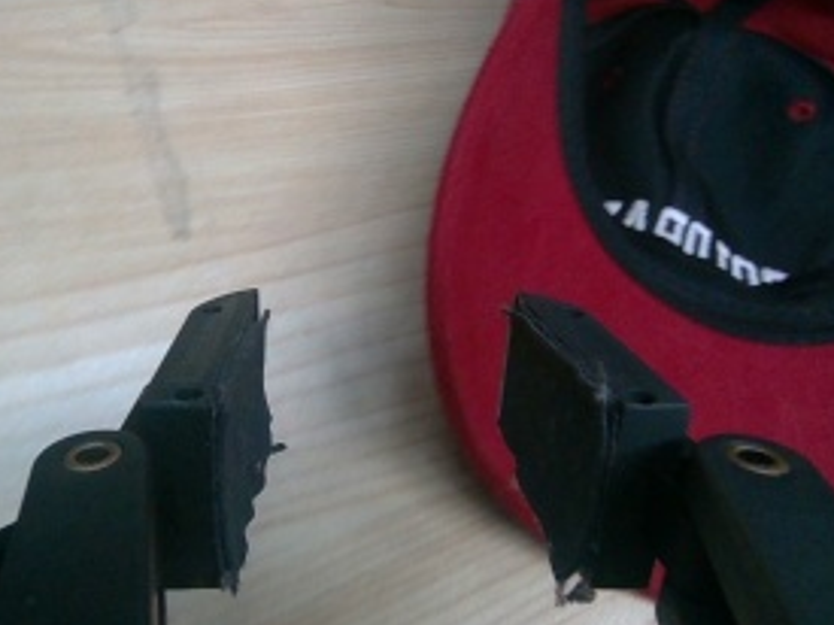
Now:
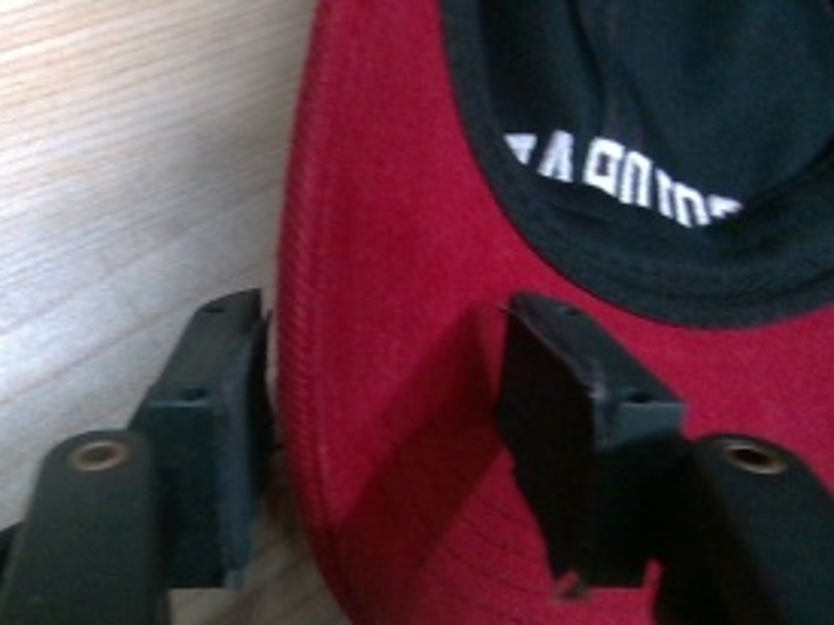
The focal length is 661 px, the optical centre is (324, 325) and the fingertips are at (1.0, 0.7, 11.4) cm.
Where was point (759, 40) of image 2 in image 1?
[812, 166]
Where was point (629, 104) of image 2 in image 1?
[695, 189]
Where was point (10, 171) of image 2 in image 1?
[273, 169]
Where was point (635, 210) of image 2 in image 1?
[694, 260]
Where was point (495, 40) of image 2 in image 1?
[599, 137]
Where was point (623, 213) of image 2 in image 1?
[683, 258]
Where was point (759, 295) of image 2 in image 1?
[786, 326]
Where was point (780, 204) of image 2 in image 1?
[820, 276]
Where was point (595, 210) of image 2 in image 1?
[660, 250]
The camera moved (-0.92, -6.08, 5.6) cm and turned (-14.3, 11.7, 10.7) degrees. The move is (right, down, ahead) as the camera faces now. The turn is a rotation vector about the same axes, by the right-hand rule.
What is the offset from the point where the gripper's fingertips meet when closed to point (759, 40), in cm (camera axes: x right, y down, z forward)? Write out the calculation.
Same point in image 1: (812, 166)
Lens distortion: small
Without the rotation = (812, 166) rotated by (14.3, -11.7, -10.7) degrees = (617, -70)
Shift in x = 617 - 759 = -142 px
Pixels from centre = 617 - 324 = 293 px
Depth = (focal length * move right - pixels from centre * move ahead) / shift = (661 * (-0.92) - 293 * 5.6) / (-142) = (-608.12 - 1640.8) / (-142) = -2248.92 / (-142) = 15.8 cm
Right of the camera = (x - centre x) * depth / focal length = (759 - 324) * 15.8 / 661 = 10.4 cm
Down from the camera = (y - centre y) * depth / focal length = (40 - 325) * 15.8 / 661 = -6.8 cm
Offset = (right, down, depth) - fingertips = (10.4, -6.8, 15.8) - (1.0, 0.7, 11.4) = (9.4, -7.5, 4.4) cm
Between the fingers? no
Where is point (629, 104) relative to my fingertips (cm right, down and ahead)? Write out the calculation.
Same point in image 1: (695, 189)
Lens distortion: small
Without the rotation = (695, 189) rotated by (14.3, -11.7, -10.7) degrees = (514, -33)
Shift in y = -33 - 104 = -137 px
Pixels from centre = -33 - 325 = -358 px
Depth = (focal length * move down - pixels from centre * move ahead) / shift = (661 * (-6.08) - (-358) * 5.6) / (-137) = (-4018.88 - (-2004.8)) / (-137) = -2014.08 / (-137) = 14.7 cm
Right of the camera = (x - centre x) * depth / focal length = (629 - 324) * 14.7 / 661 = 6.8 cm
Down from the camera = (y - centre y) * depth / focal length = (104 - 325) * 14.7 / 661 = -4.9 cm
Offset = (right, down, depth) - fingertips = (6.8, -4.9, 14.7) - (1.0, 0.7, 11.4) = (5.8, -5.6, 3.3) cm
Between the fingers? no
